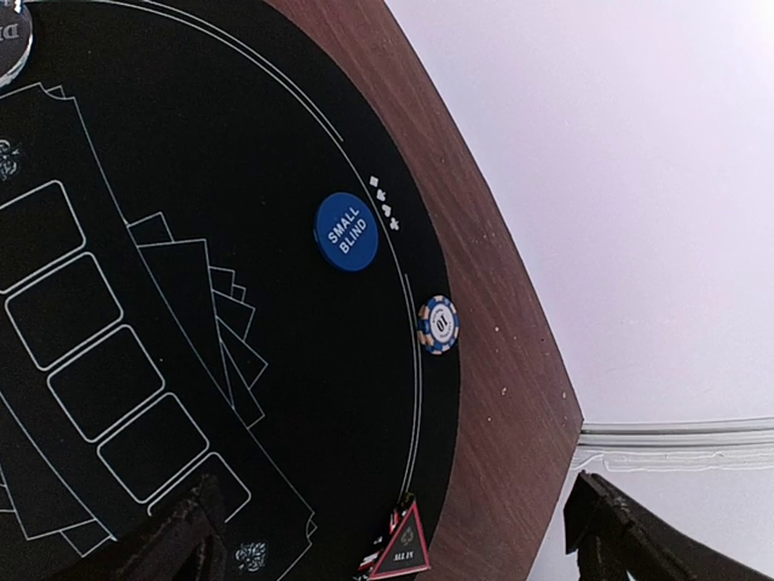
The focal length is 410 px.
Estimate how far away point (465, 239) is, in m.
0.35
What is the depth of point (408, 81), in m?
0.32
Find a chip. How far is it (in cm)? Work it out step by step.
Position in the image: (439, 320)
Edge pixels: (438, 295), (438, 354)
Size in the image = 354 - 295 = 59 px
Actual size ≈ 4.2 cm
Distance = focal length * actual size / size in the image = 410 * 4.2 / 59 = 29.2 cm
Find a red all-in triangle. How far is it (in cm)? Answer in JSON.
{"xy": [404, 557], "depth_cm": 23.2}
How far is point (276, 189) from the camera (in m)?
0.22
